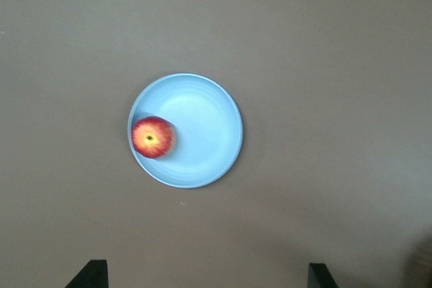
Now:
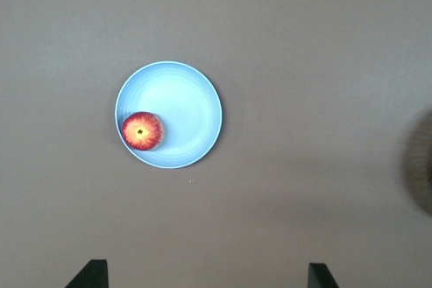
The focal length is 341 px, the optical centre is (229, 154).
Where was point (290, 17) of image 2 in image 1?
[343, 78]
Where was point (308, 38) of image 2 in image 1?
[353, 105]
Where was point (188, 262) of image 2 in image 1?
[150, 283]
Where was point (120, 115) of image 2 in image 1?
[136, 114]
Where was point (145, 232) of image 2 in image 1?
[117, 237]
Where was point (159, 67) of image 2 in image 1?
[194, 80]
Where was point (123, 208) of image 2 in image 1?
[105, 206]
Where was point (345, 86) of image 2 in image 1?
[374, 166]
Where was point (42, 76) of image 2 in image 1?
[75, 46]
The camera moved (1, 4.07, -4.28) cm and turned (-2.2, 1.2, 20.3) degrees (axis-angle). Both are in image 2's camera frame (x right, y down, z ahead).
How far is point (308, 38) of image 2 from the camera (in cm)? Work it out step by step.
In image 1: (353, 105)
Lens distortion: small
Corrected for the turn = (353, 105) rotated by (2.2, -1.2, -20.3) degrees = (319, 53)
Parallax in y = 53 - 38 = 15 px
Pixels from centre = 53 - 154 = -101 px
Depth = (focal length * move down - pixels from centre * move ahead) / parallax = (341 * 4.07 - (-101) * (-4.28)) / 15 = (1387.87 - 432.28) / 15 = 955.59 / 15 = 63.7 cm
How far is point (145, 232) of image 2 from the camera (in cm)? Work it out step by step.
In image 1: (117, 237)
Lens distortion: small
Corrected for the turn = (117, 237) rotated by (2.2, -1.2, -20.3) degrees = (144, 259)
Parallax in y = 259 - 232 = 27 px
Pixels from centre = 259 - 154 = 105 px
Depth = (focal length * move down - pixels from centre * move ahead) / parallax = (341 * 4.07 - 105 * (-4.28)) / 27 = (1387.87 - (-449.4)) / 27 = 1837.27 / 27 = 68.0 cm
